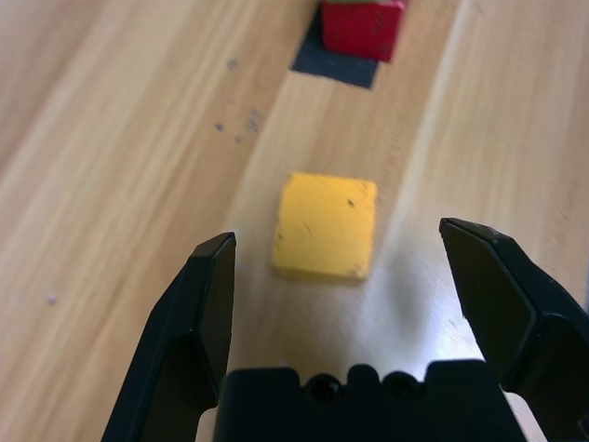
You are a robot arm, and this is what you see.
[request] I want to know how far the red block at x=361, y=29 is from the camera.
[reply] ~19.9 cm.
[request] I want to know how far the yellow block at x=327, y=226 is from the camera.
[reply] ~17.1 cm.
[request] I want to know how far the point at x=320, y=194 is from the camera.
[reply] ~17.6 cm.
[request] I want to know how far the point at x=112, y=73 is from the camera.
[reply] ~23.5 cm.
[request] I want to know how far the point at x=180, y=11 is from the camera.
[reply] ~24.3 cm.
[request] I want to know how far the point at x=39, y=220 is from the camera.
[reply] ~21.1 cm.
